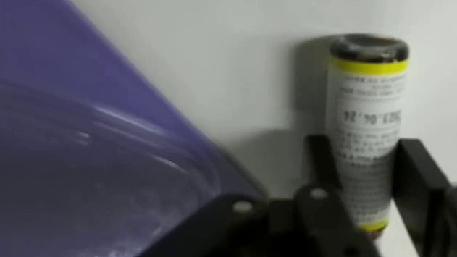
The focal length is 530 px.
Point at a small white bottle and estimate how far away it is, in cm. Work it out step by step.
Pixel: (366, 104)
Opposite edges: (326, 132), (398, 137)
Size in the image = sqrt((398 - 326)^2 + (137 - 132)^2) = 72 px
Real size: about 2.2 cm
Distance = focal length * real size / size in the image = 530 * 2.2 / 72 = 16.2 cm
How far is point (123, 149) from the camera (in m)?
0.18
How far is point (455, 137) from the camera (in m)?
0.18
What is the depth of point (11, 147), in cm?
18.0
